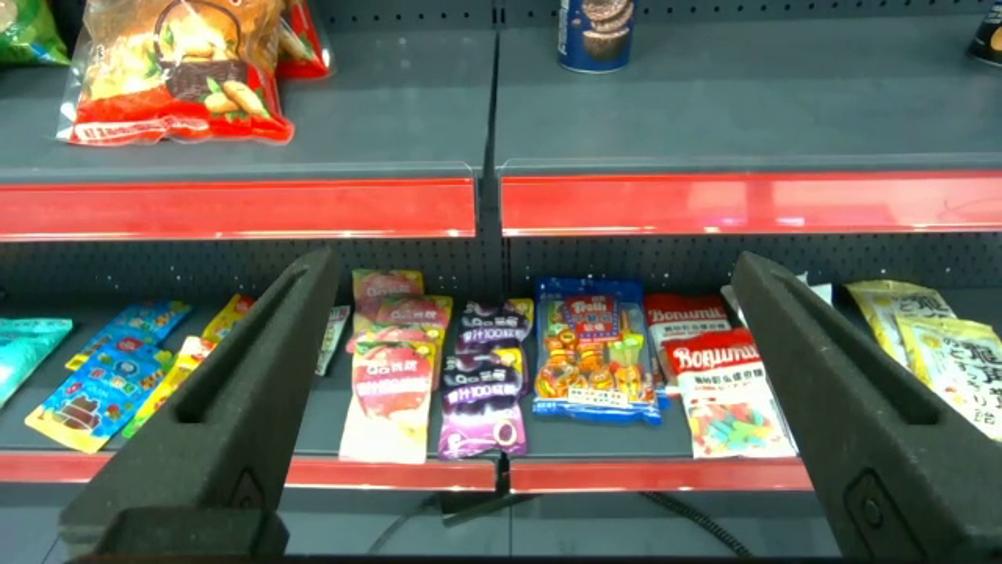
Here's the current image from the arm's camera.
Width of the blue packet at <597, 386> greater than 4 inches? Yes
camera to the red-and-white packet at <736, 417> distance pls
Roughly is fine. 64 centimetres
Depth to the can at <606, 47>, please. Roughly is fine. 44 centimetres
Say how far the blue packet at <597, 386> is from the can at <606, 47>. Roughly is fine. 40 centimetres
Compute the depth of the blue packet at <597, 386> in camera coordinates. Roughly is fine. 66 centimetres
